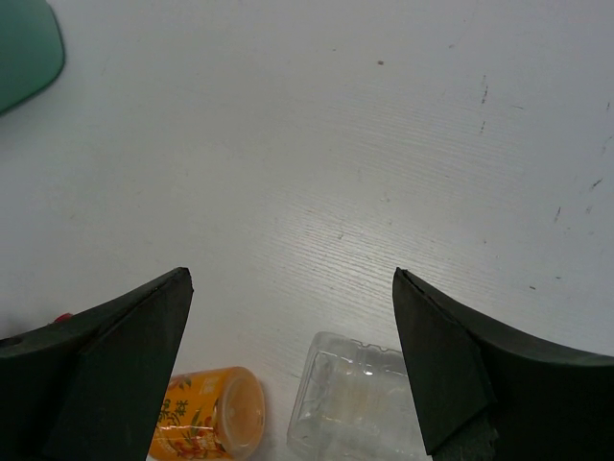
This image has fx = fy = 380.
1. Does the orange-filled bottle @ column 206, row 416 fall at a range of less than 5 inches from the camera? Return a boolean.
false
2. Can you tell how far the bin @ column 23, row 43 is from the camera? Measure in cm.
43.3 centimeters
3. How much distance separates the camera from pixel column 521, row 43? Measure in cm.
37.4 centimeters
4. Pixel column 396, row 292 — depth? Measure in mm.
144 millimeters
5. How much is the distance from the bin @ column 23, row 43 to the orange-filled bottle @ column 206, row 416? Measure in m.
0.470 meters
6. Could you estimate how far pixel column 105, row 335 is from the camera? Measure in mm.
85 millimeters
